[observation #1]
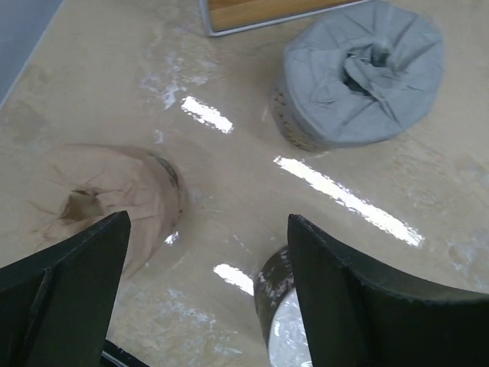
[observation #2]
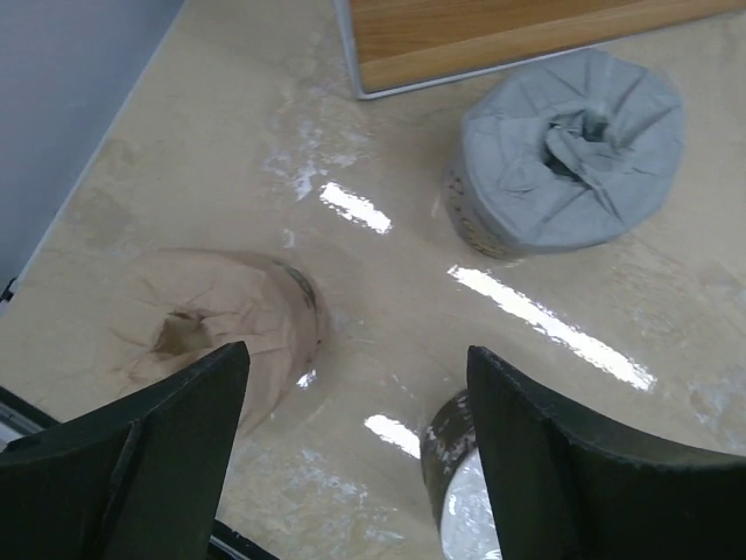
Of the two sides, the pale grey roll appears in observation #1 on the right.
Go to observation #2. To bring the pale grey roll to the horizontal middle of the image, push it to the left.
